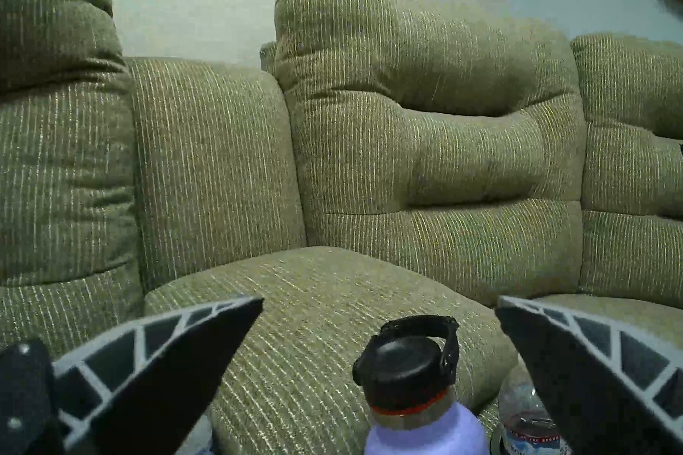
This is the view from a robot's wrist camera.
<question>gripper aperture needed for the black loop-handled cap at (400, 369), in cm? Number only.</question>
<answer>5.8</answer>
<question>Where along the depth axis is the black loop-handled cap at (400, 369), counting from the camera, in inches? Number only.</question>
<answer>7.5</answer>
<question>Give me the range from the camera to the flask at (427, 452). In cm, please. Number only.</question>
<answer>18.1</answer>
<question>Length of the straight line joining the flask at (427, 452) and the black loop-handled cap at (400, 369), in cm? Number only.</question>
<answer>4.6</answer>
